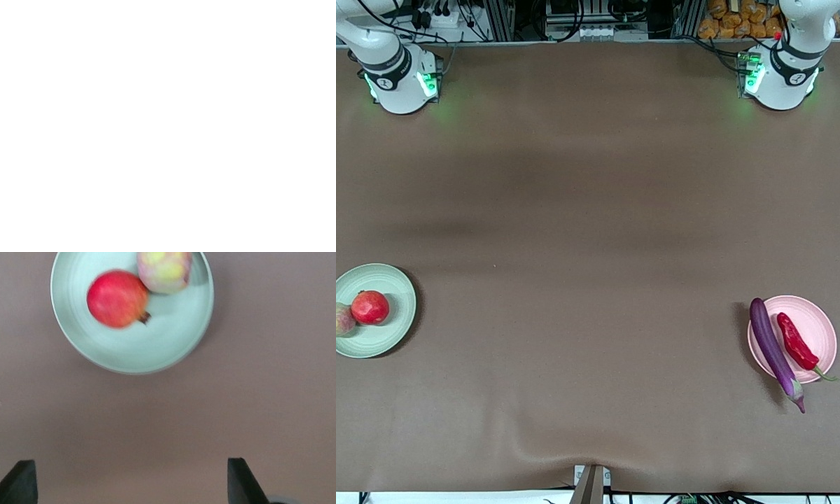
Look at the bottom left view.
Looking down the gripper's axis, how far ahead of the tips is the green plate at x=135, y=349?
325 mm
Robot, how far up or down in your own frame do you need to shift to line up with the green plate at x=135, y=349?
Up: 17 mm
